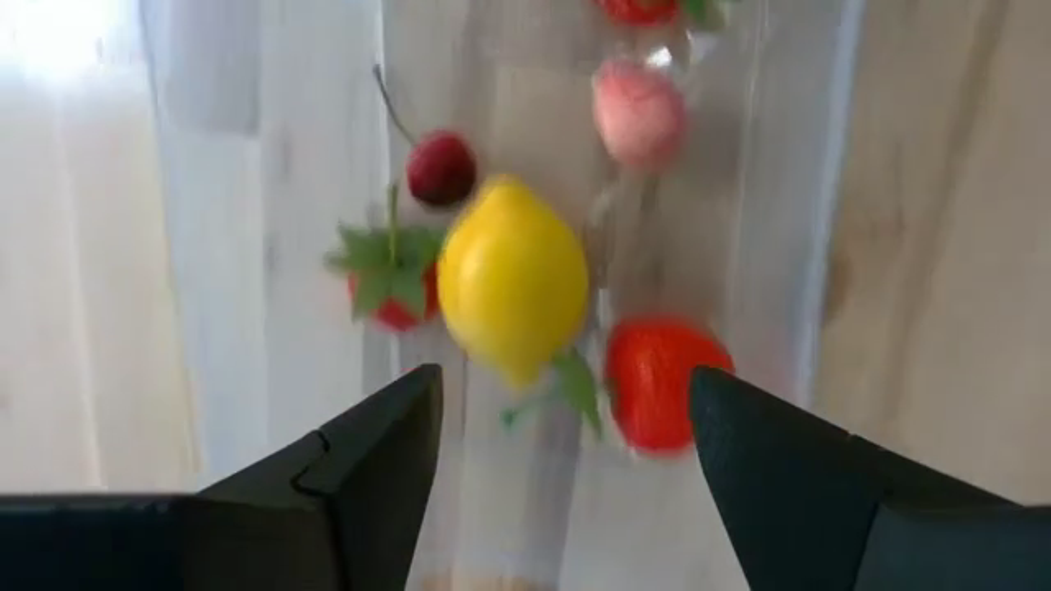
[request] Between the pink berry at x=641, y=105 and the yellow lemon, which one is actually bigger?
[reply] yellow lemon
[request] To place the pink berry at the yellow lemon, would a person move it down or up in the picture?
[reply] down
